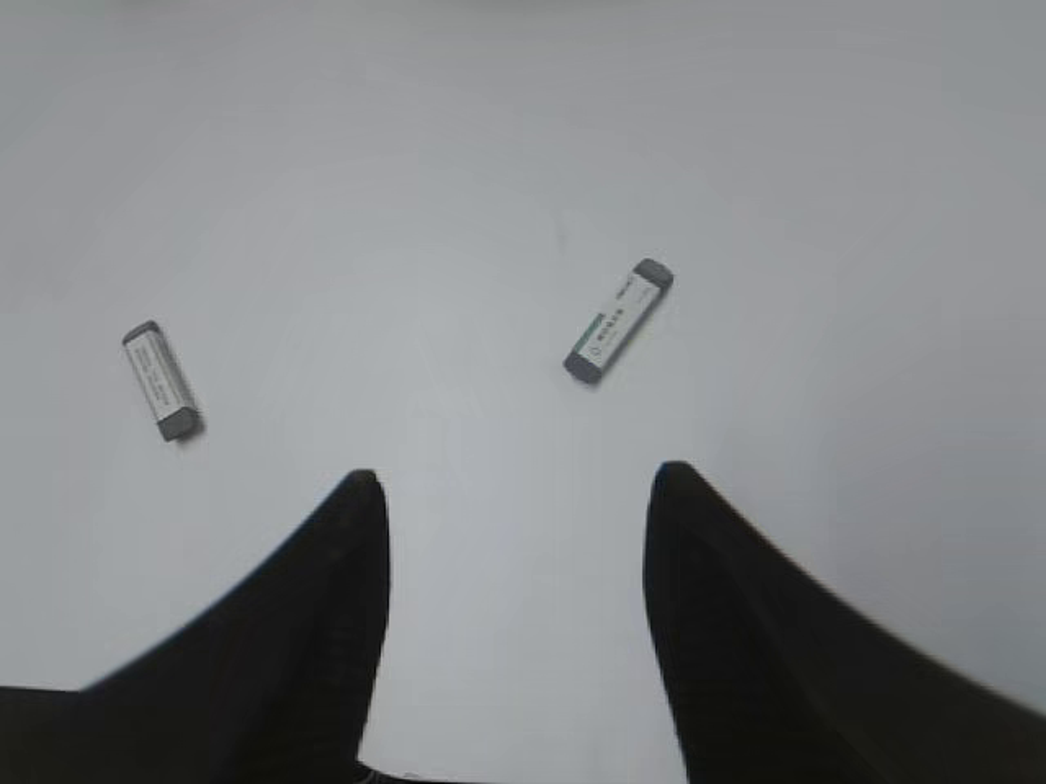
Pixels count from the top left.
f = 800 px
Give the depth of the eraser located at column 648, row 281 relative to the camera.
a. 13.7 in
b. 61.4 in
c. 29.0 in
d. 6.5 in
a.
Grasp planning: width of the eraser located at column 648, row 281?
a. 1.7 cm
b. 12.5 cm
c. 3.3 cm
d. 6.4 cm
a.
